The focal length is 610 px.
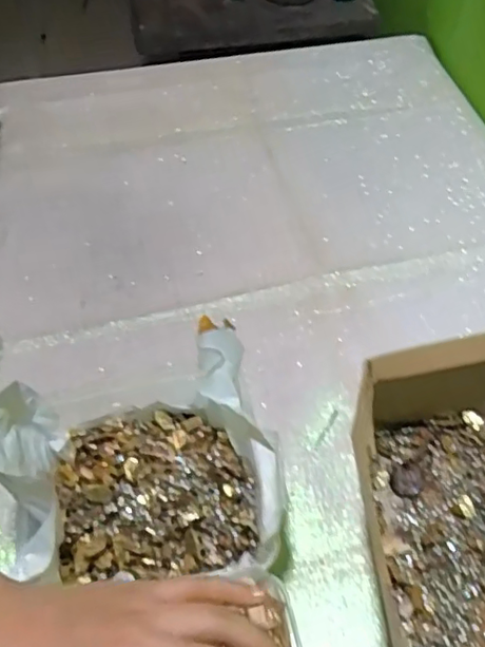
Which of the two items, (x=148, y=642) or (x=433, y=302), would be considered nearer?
(x=148, y=642)

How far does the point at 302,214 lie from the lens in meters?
0.668

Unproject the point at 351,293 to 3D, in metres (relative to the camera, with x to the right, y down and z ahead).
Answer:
(0.110, -0.031, 0.605)

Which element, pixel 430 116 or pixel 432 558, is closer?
pixel 432 558

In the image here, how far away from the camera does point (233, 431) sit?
0.463 metres

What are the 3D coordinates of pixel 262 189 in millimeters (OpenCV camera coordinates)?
(24, -156, 698)

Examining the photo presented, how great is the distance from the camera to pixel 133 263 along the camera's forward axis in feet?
2.146

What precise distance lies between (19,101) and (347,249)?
49.5 cm

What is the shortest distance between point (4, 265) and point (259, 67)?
0.427 meters

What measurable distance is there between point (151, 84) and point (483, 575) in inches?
27.44

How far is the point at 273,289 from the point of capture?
2.024 feet

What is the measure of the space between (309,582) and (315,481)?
0.074 meters

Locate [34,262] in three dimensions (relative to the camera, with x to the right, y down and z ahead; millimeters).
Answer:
(-212, -66, 665)

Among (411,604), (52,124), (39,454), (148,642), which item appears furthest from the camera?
(52,124)

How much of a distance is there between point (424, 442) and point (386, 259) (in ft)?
0.674

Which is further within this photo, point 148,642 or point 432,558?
point 432,558

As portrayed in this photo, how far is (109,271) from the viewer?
25.64 inches

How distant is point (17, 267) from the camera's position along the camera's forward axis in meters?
0.662

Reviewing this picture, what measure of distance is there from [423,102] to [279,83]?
0.191 m

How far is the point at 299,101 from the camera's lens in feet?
2.562

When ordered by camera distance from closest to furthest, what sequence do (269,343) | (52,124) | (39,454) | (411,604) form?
1. (411,604)
2. (39,454)
3. (269,343)
4. (52,124)

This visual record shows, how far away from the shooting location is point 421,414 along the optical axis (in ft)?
1.640

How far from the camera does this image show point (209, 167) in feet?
2.396
